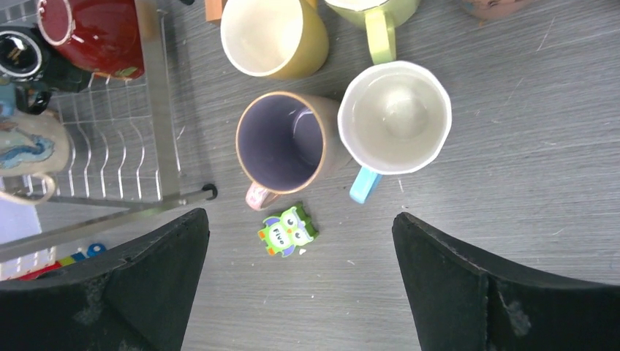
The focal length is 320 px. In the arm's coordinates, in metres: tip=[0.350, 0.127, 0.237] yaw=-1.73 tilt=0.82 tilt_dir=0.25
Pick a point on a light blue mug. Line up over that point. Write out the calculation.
Light blue mug: pixel (395, 112)
Spot straight below the gripper: (361, 182)
Offset right in the picture ≈ 0.017 m
Offset up in the picture ≈ 0.060 m
Picture right, in the arm's axes = (cos(yaw), sin(yaw)) = (cos(-1.73), sin(-1.73)) = (-0.159, -0.987)
Picture up, in the arm's axes = (-sin(yaw), cos(yaw)) = (0.987, -0.159)
Move = offset right × picture right + offset up × picture up = 0.017 × (-0.159, -0.987) + 0.060 × (0.987, -0.159) = (0.057, -0.026) m
Target = tip + move = (0.350, 0.127) + (0.057, -0.026) = (0.407, 0.101) m
Distance to move = √(0.057² + (-0.026)²) = 0.063 m
Lined up to begin with (within 0.02 m)? 0.063 ≥ 0.02, so no
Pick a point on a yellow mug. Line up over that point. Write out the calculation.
Yellow mug: pixel (274, 32)
Spot straight below the gripper: (361, 182)
Offset right in the picture ≈ -0.103 m
Offset up in the picture ≈ 0.143 m
Picture right, in the arm's axes = (cos(yaw), sin(yaw)) = (cos(-1.73), sin(-1.73)) = (-0.159, -0.987)
Picture up, in the arm's axes = (-sin(yaw), cos(yaw)) = (0.987, -0.159)
Move = offset right × picture right + offset up × picture up = -0.103 × (-0.159, -0.987) + 0.143 × (0.987, -0.159) = (0.158, 0.079) m
Target = tip + move = (0.350, 0.127) + (0.158, 0.079) = (0.508, 0.206) m
Distance to move = √(0.158² + 0.079²) = 0.177 m
Lined up to begin with (within 0.02 m)? 0.177 ≥ 0.02, so no
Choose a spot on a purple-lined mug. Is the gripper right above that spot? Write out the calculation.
Purple-lined mug: pixel (291, 150)
Spot straight below the gripper: (361, 182)
Offset right in the picture ≈ -0.099 m
Offset up in the picture ≈ 0.022 m
Picture right, in the arm's axes = (cos(yaw), sin(yaw)) = (cos(-1.73), sin(-1.73)) = (-0.159, -0.987)
Picture up, in the arm's axes = (-sin(yaw), cos(yaw)) = (0.987, -0.159)
Move = offset right × picture right + offset up × picture up = -0.099 × (-0.159, -0.987) + 0.022 × (0.987, -0.159) = (0.037, 0.094) m
Target = tip + move = (0.350, 0.127) + (0.037, 0.094) = (0.387, 0.221) m
Distance to move = √(0.037² + 0.094²) = 0.101 m
Lined up (within 0.02 m)? 0.101 ≥ 0.02, so no
